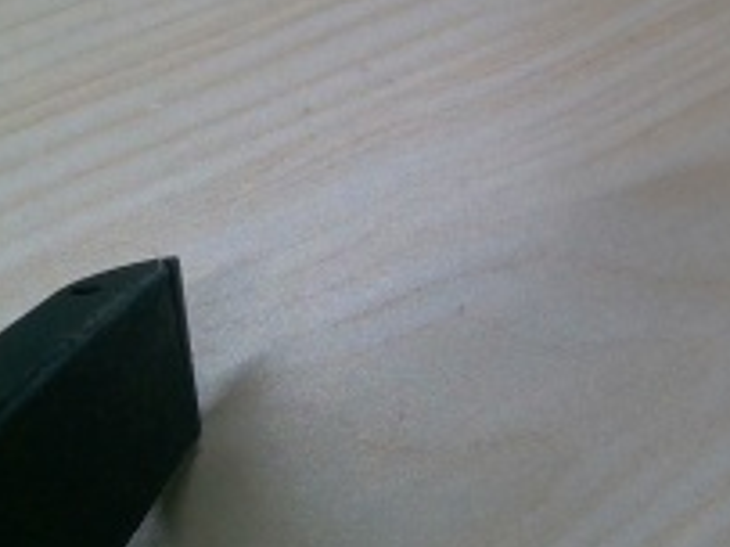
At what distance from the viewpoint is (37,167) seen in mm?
126

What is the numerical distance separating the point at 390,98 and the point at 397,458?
55mm

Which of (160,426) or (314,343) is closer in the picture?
(160,426)

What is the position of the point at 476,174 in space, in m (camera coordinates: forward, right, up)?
(0.113, 0.016, 0.014)

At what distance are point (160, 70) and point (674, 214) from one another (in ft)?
0.273

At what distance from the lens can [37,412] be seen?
6.8 centimetres

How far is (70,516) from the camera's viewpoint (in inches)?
2.83

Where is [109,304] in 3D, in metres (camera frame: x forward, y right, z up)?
(0.079, -0.024, -0.003)

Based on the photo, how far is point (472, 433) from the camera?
0.097m

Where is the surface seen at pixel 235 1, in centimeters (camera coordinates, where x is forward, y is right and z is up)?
(13.4, -2.1, 4.5)

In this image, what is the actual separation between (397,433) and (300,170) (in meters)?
0.042

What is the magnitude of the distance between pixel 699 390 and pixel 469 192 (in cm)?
4.2

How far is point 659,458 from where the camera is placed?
9.2 cm

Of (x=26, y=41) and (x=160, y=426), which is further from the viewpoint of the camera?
(x=26, y=41)

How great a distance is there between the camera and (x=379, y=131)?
119 millimetres

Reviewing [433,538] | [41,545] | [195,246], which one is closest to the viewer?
[41,545]

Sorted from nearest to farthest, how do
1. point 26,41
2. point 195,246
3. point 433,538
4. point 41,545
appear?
point 41,545
point 433,538
point 195,246
point 26,41

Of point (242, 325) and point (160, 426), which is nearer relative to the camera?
point (160, 426)

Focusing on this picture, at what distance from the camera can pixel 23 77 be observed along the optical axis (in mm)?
134

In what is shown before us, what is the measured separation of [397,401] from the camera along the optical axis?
0.331 ft

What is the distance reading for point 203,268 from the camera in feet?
0.374

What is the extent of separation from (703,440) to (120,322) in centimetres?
6.8

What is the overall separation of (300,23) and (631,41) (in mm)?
54
